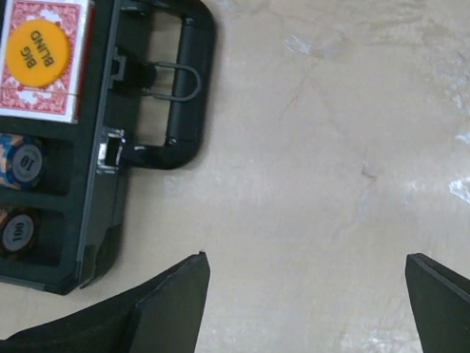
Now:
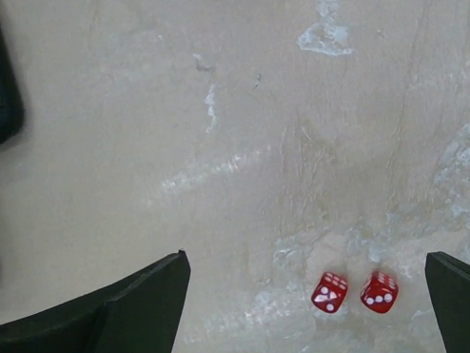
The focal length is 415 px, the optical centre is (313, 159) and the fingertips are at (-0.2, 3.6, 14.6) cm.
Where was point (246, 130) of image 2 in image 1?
[383, 235]
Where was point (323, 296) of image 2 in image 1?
out of view
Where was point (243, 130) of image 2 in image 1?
[380, 233]
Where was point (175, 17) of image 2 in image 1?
[359, 127]
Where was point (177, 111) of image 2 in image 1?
[331, 198]
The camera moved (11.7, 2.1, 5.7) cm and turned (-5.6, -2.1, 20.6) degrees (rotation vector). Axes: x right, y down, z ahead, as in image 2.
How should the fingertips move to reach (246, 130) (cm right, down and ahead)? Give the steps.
Match in image 1: (383, 235)
Lens distortion: small
Corrected for the turn = (383, 235) rotated by (5.6, 2.1, -20.6) degrees = (413, 163)
Disparity in x = 413 - 246 = 167 px
Pixels from centre = 413 - 313 = 100 px
Depth = (focal length · move right - pixels from centre · move ahead) / disparity = (415 · 11.7 - 100 · 5.7) / 167 = (4855.5 - 570) / 167 = 4285.5 / 167 = 25.7 cm
Right of the camera = (x - centre x) · depth / focal length = (246 - 313) · 25.7 / 415 = -4.1 cm
Down from the camera = (y - centre y) · depth / focal length = (130 - 159) · 25.7 / 415 = -1.8 cm
From the fingertips = (right, down, depth) - fingertips = (-4.1, -1.8, 25.7) - (-0.2, 3.6, 14.6) = (-3.9, -5.4, 11.1) cm
Would closing now pinch that exact spot? no
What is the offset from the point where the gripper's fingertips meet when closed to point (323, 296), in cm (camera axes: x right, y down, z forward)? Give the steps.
Match in image 1: out of view, so can't triangulate
Depth by eye ≈ 24.5 cm
Right of the camera = (x - centre x) · depth / focal length = (323 - 313) · 24.5 / 415 = 0.6 cm
Down from the camera = (y - centre y) · depth / focal length = (296 - 159) · 24.5 / 415 = 8.1 cm
From the fingertips = (right, down, depth) - fingertips = (0.6, 8.1, 24.5) - (-0.2, 3.6, 14.6) = (0.8, 4.5, 9.9) cm
Would closing now pinch that exact spot? no
